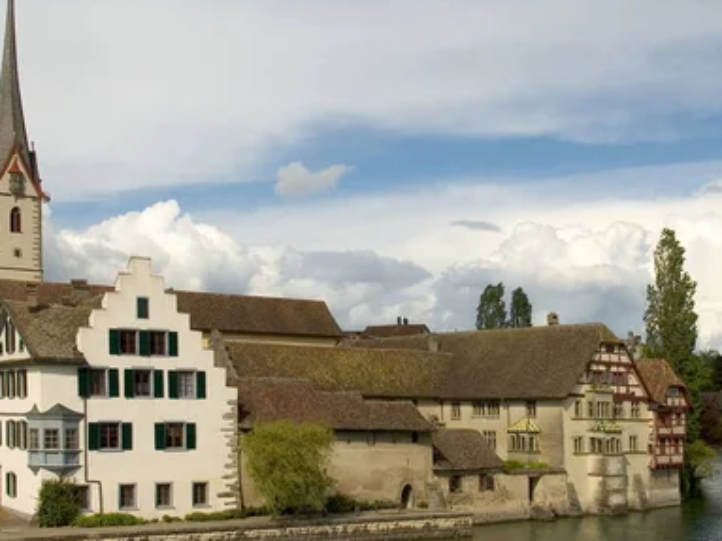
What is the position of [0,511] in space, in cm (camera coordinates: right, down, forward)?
(-1463, 982, 5158)

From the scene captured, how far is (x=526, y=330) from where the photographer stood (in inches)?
2675

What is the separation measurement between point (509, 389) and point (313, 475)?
17.2 meters

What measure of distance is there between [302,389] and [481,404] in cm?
1292

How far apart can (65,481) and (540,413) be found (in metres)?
25.3

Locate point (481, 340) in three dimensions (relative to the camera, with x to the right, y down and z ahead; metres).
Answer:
(6.81, 3.95, 70.29)

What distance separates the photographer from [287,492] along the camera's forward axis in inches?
1938

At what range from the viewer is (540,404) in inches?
2472

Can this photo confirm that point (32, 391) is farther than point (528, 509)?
No

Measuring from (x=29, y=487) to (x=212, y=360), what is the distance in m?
8.64

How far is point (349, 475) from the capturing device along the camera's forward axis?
5454 cm

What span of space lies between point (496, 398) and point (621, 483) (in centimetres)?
759

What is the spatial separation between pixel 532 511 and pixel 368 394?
10248 millimetres

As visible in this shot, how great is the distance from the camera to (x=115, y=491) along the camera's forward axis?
48.6 m

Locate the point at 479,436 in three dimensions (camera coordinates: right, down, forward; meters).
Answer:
(5.83, 8.15, 61.13)

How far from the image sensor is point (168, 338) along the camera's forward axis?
5085cm

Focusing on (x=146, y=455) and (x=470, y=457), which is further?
(x=470, y=457)

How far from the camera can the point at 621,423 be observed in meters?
63.8

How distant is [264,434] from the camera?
1971 inches

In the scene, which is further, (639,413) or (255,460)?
(639,413)

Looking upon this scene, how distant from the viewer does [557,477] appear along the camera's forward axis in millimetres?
60819
